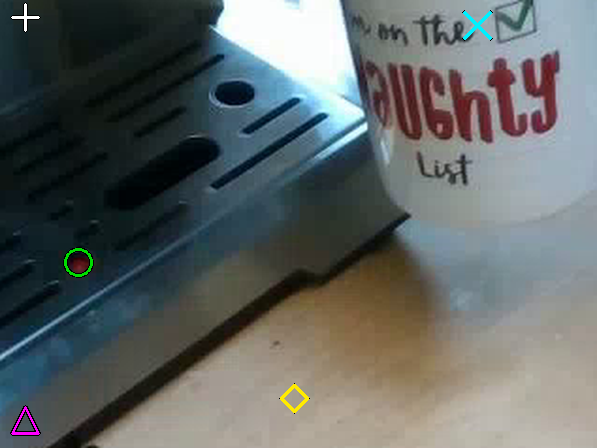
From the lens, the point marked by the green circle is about sixteen inches away.
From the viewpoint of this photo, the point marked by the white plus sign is eighteen inches away.
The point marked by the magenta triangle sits fifteen inches from the camera.
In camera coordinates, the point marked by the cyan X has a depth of twelve inches.
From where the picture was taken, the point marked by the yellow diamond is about seventeen inches away.
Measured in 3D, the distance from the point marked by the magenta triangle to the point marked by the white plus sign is seven inches.
